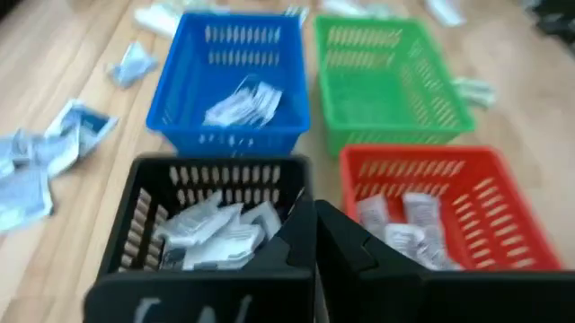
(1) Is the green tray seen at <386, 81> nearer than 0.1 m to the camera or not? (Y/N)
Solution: N.
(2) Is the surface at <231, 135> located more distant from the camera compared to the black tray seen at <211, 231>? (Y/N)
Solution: Y.
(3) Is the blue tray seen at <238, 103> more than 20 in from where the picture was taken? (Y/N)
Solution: N.
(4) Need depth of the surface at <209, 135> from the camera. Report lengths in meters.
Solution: 0.201 m.
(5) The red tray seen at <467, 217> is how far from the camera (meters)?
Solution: 0.216 m.
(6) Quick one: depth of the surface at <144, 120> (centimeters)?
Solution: 27.1 cm.
